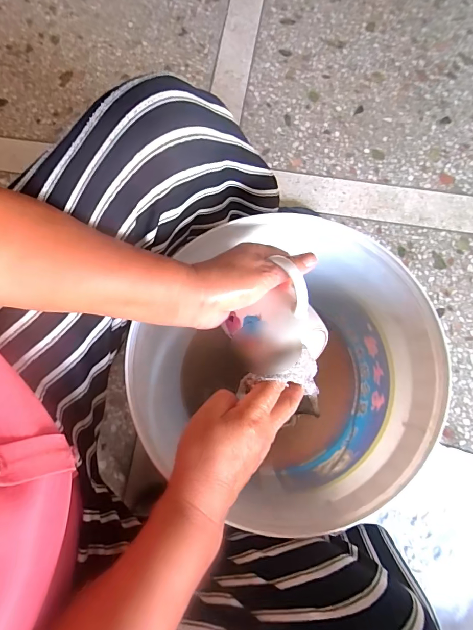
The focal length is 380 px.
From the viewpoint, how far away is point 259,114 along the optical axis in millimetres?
832

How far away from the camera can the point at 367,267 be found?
15.86 inches

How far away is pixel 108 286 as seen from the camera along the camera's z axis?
11.45 inches

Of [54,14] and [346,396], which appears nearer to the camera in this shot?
[346,396]

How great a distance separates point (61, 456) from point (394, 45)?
1048mm

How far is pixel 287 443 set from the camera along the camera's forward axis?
24.31 inches

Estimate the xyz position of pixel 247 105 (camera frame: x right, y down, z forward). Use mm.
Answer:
(25, -459, 839)

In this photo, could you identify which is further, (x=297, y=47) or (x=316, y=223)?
(x=297, y=47)

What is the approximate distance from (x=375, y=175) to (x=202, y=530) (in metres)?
0.750

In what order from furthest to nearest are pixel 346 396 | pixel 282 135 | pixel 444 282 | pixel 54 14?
pixel 54 14 > pixel 282 135 > pixel 444 282 > pixel 346 396

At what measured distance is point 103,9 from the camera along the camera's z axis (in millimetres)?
922

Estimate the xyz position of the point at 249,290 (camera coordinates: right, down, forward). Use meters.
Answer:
(0.010, -0.020, 0.321)

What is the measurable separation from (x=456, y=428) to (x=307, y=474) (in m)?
0.338

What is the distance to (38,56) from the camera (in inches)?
34.88

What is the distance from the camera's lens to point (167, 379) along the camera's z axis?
1.556 ft

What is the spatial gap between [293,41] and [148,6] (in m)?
0.360

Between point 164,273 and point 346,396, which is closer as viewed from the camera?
point 164,273

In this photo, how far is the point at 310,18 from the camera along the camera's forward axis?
89.7 cm

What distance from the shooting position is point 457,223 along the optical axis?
2.497 feet

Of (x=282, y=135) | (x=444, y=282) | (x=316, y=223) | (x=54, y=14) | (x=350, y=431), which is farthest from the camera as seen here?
(x=54, y=14)

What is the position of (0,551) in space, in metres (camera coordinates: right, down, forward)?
(-0.122, 0.122, 0.198)

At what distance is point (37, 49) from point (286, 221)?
887 millimetres

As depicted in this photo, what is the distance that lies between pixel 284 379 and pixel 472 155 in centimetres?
77.3
